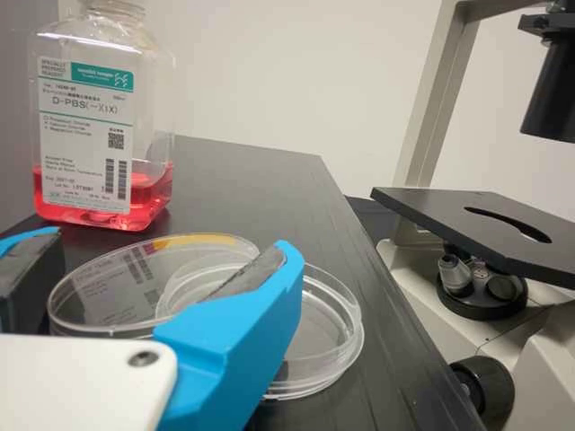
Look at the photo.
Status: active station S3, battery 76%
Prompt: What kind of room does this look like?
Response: Laboratory

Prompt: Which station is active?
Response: The active station is S3.

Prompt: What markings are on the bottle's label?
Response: Printed text and barcodes

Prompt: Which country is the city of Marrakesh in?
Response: Marrakesh is in Morocco.

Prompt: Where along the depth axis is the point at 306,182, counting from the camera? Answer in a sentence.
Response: The photo places the point at 306,182 at a depth of 39.7 centimetres.

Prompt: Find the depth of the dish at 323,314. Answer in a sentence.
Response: The dish at 323,314 sits 19.3 centimetres from the camera.

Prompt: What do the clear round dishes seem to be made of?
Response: Plastic

